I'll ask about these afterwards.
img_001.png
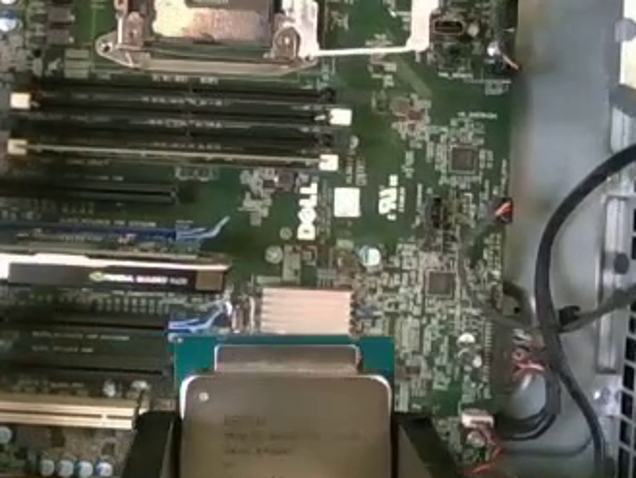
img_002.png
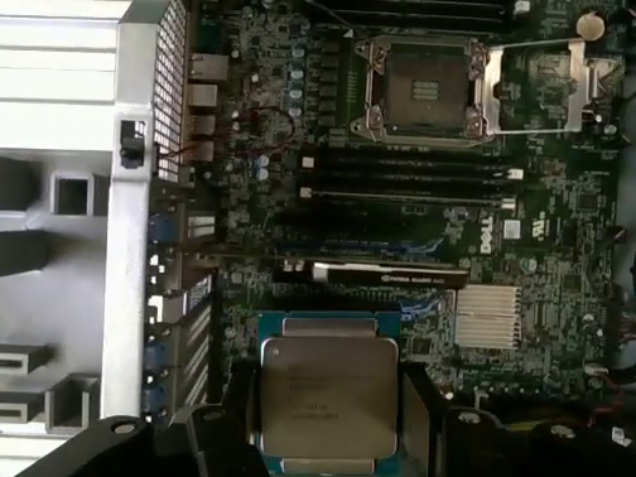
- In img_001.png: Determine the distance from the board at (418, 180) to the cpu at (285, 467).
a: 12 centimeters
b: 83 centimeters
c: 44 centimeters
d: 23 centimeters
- d
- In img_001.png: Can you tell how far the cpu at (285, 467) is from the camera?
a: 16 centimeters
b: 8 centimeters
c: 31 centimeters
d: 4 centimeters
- a
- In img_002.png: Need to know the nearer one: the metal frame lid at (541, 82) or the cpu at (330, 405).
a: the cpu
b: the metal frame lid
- a
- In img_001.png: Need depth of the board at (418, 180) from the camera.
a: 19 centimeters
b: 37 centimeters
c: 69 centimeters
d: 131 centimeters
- b
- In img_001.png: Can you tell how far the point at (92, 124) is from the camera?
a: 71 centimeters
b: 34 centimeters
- b
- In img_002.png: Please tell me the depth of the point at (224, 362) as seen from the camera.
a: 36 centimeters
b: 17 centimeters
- a
